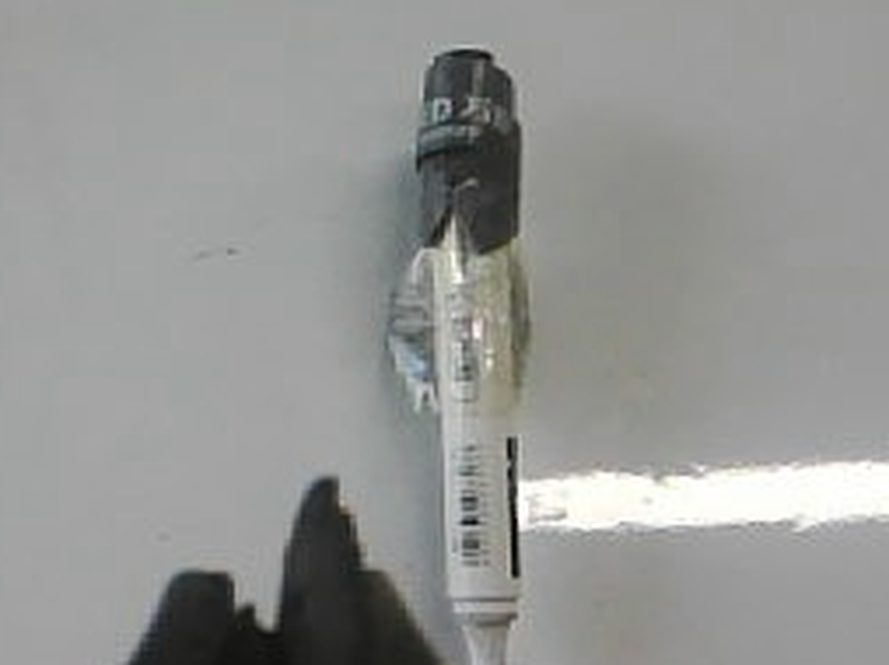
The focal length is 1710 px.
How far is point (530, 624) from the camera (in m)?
0.355
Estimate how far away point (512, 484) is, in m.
0.340
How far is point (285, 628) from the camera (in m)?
0.129
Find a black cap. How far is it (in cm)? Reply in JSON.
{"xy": [470, 162], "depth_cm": 34.1}
